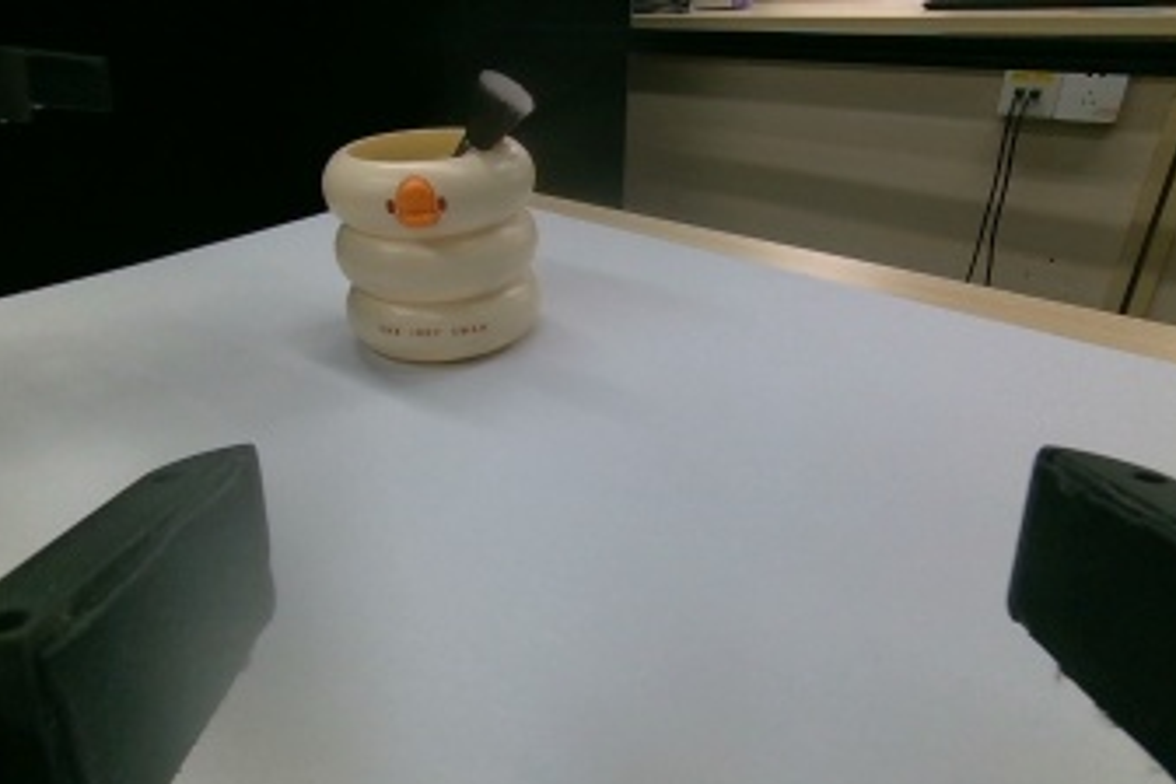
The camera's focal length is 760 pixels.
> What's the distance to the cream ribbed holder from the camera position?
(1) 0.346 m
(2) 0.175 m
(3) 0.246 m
1
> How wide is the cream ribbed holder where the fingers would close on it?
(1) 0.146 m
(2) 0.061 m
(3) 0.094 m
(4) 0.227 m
3
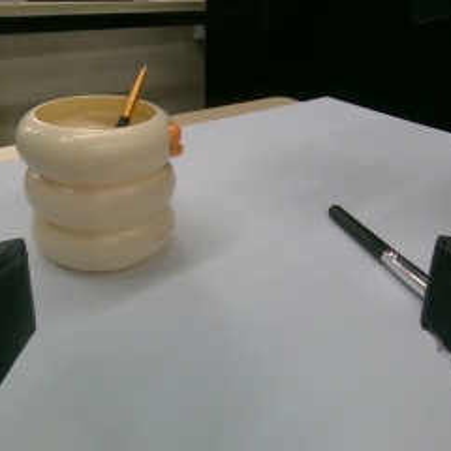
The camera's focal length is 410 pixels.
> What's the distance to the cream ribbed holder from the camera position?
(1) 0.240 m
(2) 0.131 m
1
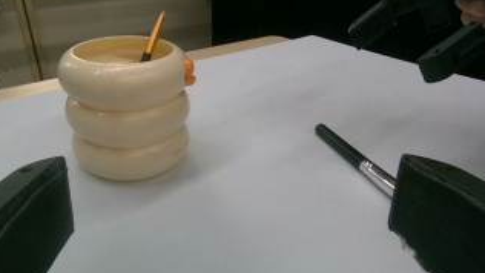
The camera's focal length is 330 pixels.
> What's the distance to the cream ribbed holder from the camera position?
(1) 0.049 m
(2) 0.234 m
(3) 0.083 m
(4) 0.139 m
2
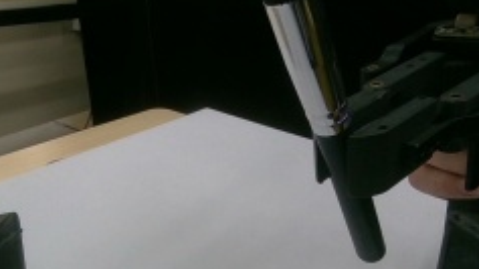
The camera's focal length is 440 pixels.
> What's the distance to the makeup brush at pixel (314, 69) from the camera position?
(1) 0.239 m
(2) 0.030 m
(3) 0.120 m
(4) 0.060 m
3
